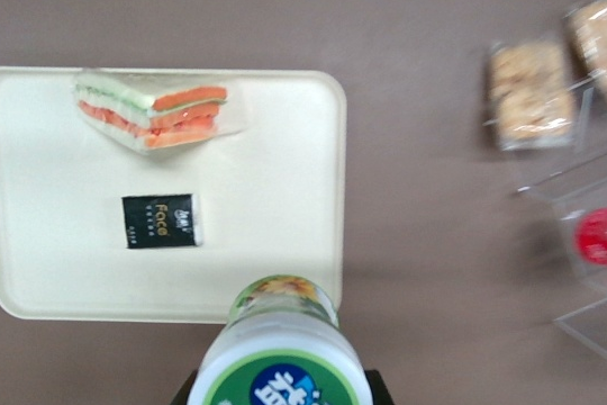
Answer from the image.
**Question:** What is the longest dimension of the small black packet in centimetres?
**Answer:** 7.3 cm

**Question:** The small black packet width in centimetres?
**Answer:** 5.1 cm

**Question:** For this image, determine the depth of the small black packet. Report lengths in centimetres.
**Answer:** 43.4 cm

